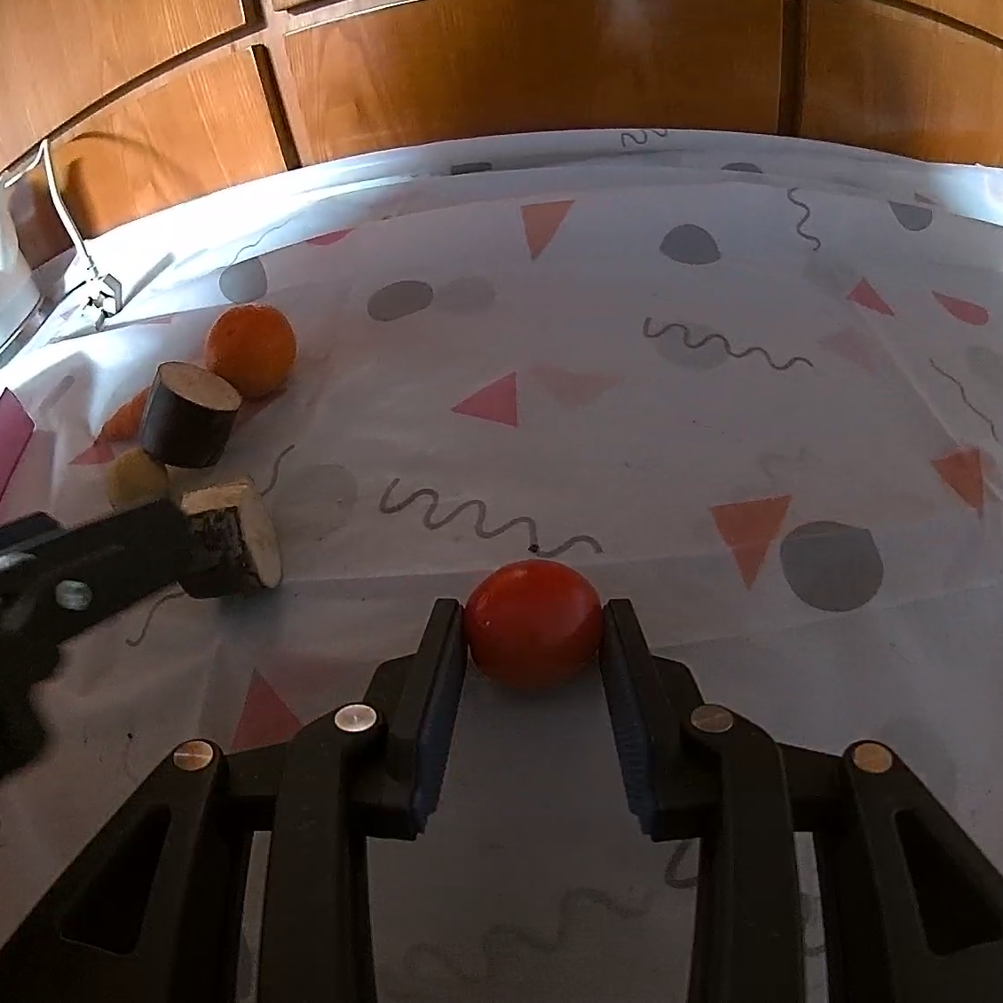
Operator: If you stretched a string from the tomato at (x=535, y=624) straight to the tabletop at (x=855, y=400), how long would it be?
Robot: 142 millimetres
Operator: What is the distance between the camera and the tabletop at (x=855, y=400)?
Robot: 170 millimetres
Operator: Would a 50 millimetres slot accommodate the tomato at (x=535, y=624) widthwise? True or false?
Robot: true
